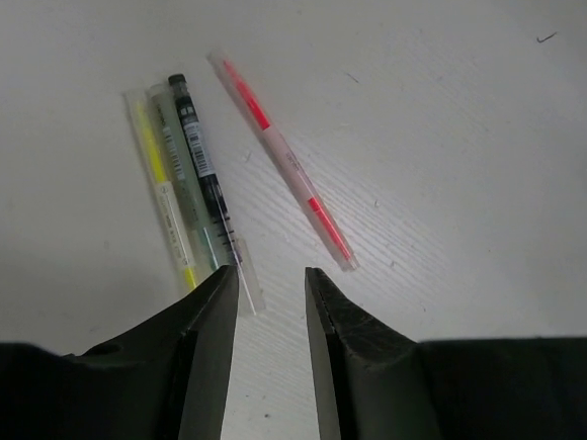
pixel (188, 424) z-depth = 0.079 meters.
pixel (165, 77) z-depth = 0.219 meters.
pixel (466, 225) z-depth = 0.279 meters.
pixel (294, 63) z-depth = 0.244 meters.
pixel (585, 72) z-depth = 0.321 meters.
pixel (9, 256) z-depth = 0.191 meters.
